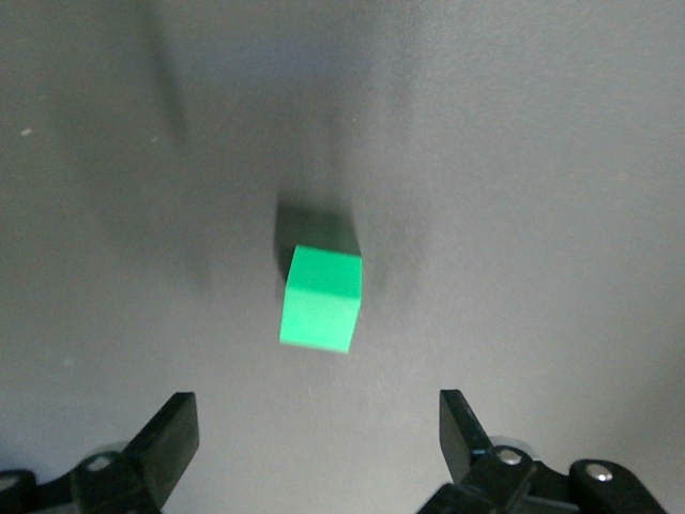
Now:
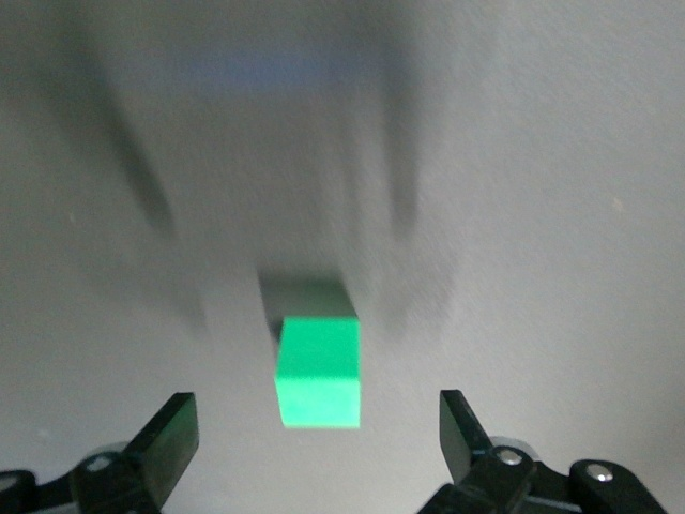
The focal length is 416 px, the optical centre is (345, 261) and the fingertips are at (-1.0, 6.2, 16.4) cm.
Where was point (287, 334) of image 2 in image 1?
[296, 259]
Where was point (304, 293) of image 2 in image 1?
[314, 227]
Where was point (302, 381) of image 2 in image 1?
[307, 294]
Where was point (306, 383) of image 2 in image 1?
[310, 298]
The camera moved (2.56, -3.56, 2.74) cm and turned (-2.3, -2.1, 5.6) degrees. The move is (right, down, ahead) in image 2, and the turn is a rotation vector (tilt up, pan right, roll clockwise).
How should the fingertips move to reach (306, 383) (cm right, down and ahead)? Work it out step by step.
In image 1: (310, 298)
Lens distortion: small
Without the rotation = (310, 298) rotated by (2.3, 2.1, -5.6) degrees = (328, 284)
Parallax in y = 284 - 383 = -99 px
Pixels from centre = 284 - 261 = 23 px
Depth = (focal length × move down - pixels from centre × move ahead) / parallax = (416 × (-3.56) - 23 × 2.74) / (-99) = (-1480.96 - 63.02) / (-99) = -1543.98 / (-99) = 15.6 cm
Right of the camera = (x - centre x) × depth / focal length = (306 - 345) × 15.6 / 416 = -1.5 cm
Down from the camera = (y - centre y) × depth / focal length = (383 - 261) × 15.6 / 416 = 4.6 cm
From the fingertips = (right, down, depth) - fingertips = (-1.5, 4.6, 15.6) - (-1.0, 6.2, 16.4) = (-0.5, -1.6, -0.8) cm
Between the fingers? maybe
